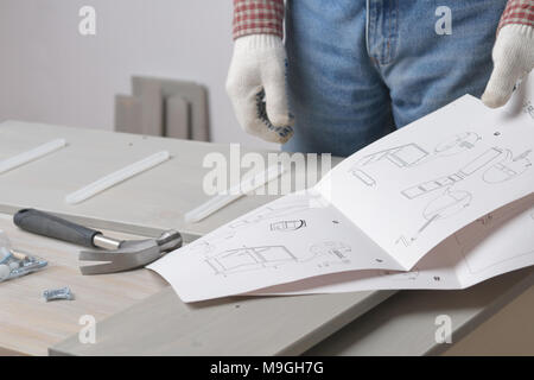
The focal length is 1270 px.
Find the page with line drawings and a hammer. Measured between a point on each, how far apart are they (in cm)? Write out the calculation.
Page with line drawings: pixel (272, 251), depth ≈ 161.5 cm
Hammer: pixel (99, 240), depth ≈ 174.1 cm
Gap across the image ≈ 23.7 cm
Depth gap = 174.1 - 161.5 = 12.6 cm
Total distance = √(gap across the image² + depth gap²) = √(23.7² + 12.6²) = 26.8 cm
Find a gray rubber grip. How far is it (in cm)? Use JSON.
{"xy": [53, 227], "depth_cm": 178.0}
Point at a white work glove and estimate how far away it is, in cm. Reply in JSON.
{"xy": [260, 87], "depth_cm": 203.0}
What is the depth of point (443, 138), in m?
1.80
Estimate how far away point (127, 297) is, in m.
1.61
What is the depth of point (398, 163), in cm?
176.5
